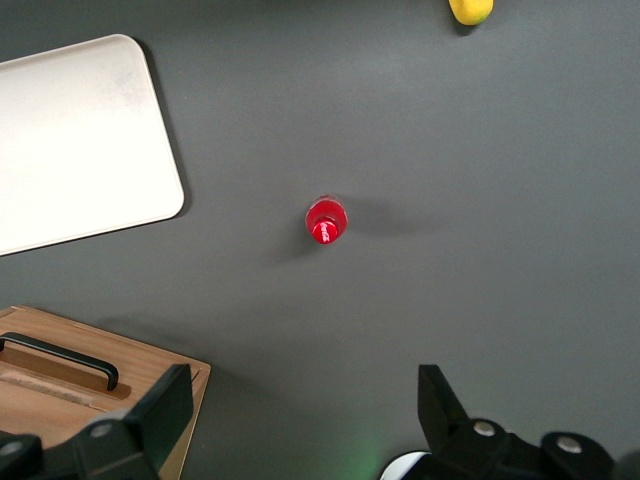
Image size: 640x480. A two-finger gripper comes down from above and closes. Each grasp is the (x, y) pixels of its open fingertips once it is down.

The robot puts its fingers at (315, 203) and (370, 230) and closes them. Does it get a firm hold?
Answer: No

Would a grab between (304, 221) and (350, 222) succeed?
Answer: Yes

